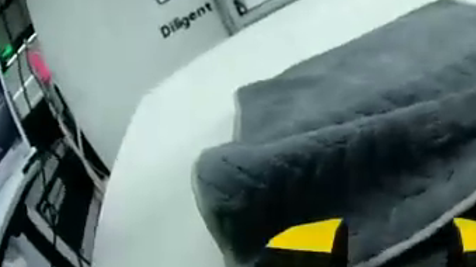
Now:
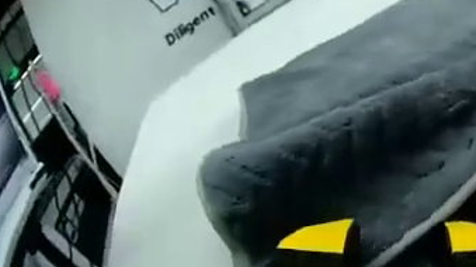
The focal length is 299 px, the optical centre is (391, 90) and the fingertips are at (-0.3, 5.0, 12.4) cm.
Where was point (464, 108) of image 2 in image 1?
[450, 141]
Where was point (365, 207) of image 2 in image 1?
[352, 217]
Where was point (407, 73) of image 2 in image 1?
[402, 91]
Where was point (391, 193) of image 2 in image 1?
[378, 206]
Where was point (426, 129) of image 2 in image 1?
[413, 155]
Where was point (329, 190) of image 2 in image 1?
[321, 199]
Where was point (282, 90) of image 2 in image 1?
[280, 97]
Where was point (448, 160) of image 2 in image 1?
[430, 187]
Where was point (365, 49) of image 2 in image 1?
[363, 64]
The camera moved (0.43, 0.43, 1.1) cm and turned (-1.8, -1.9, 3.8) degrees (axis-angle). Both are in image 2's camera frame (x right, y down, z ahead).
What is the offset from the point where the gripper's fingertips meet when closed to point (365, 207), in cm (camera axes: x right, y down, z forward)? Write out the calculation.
In image 1: (352, 217)
Lens distortion: small
Corrected for the turn = (352, 217) rotated by (1.8, 1.9, -3.8) degrees = (371, 208)
Disparity in x = 371 - 365 = 6 px, too small to triangulate
Depth by eye ~ 13.5 cm
Right of the camera ~ -1.2 cm
Down from the camera ~ 5.6 cm
From the fingertips = (right, down, depth) - fingertips = (-1.2, 5.6, 13.5) - (-0.3, 5.0, 12.4) = (-0.9, 0.6, 1.1) cm
Would the fingertips close on that exact spot? maybe
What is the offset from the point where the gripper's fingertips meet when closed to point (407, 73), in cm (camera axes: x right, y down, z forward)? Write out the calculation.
In image 1: (402, 91)
Lens distortion: small
Corrected for the turn = (402, 91) rotated by (1.8, 1.9, -3.8) degrees = (412, 81)
Disparity in y = 81 - 73 = 8 px, too small to triangulate
Depth by eye ~ 22.8 cm
Right of the camera = (x - centre x) * depth / focal length = (407 - 391) * 22.8 / 299 = 1.2 cm
Down from the camera = (y - centre y) * depth / focal length = (73 - 90) * 22.8 / 299 = -1.3 cm
From the fingertips = (right, down, depth) - fingertips = (1.2, -1.3, 22.8) - (-0.3, 5.0, 12.4) = (1.5, -6.3, 10.4) cm
Would the fingertips close on that exact spot? no
